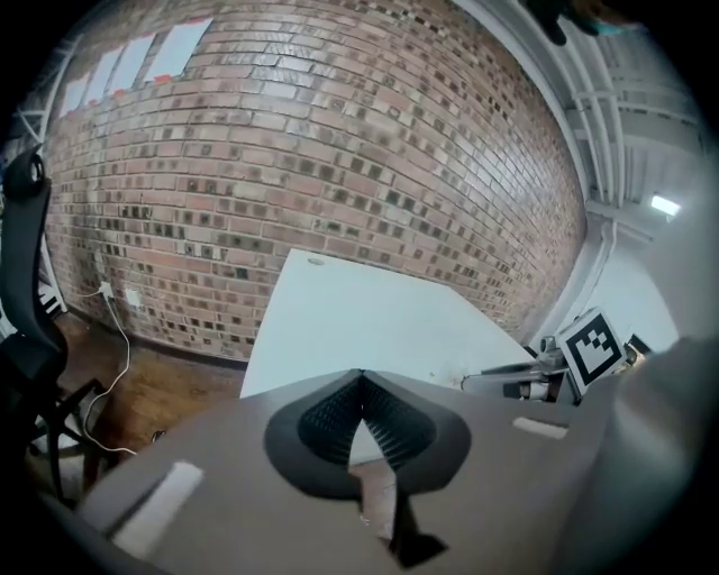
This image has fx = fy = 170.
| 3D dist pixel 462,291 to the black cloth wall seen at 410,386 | no black cloth wall in this image |
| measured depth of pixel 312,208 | 0.548 meters |
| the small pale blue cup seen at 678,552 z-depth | can't see any small pale blue cup |
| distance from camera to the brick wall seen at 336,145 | 0.464 meters |
